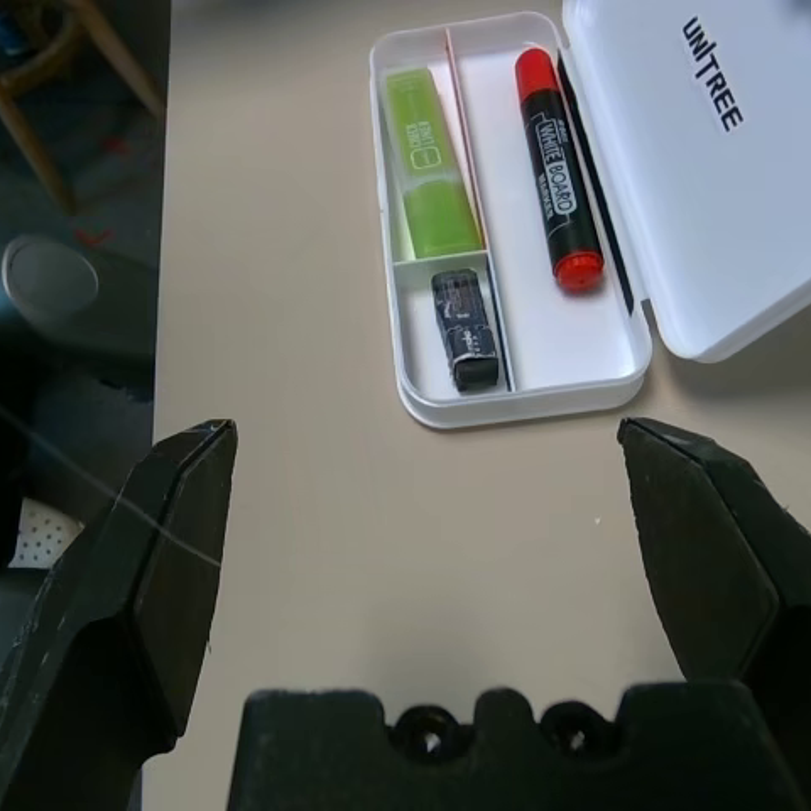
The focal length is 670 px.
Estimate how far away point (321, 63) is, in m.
0.316
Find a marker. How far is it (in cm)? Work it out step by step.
Location: (576, 257)
Edges: (535, 175), (578, 166)
Apparent span = √((578 - 535)² + (175 - 166)²) = 44 px
True span ≈ 1.6 cm
Distance = focal length × true span / apparent span = 670 × 1.6 / 44 = 24.4 cm
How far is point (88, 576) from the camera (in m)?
0.078
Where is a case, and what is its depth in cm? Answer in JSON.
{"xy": [734, 218], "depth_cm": 20.5}
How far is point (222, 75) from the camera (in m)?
0.319
